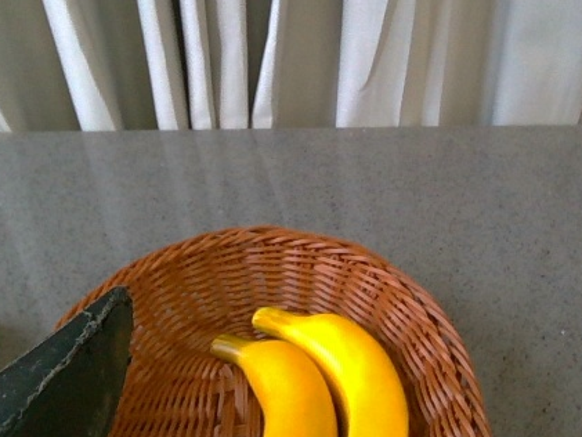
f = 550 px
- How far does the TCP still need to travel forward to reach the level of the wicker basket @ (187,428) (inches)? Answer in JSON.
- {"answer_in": 5.1}
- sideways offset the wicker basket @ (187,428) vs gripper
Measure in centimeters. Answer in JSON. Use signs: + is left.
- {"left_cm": 8.4}
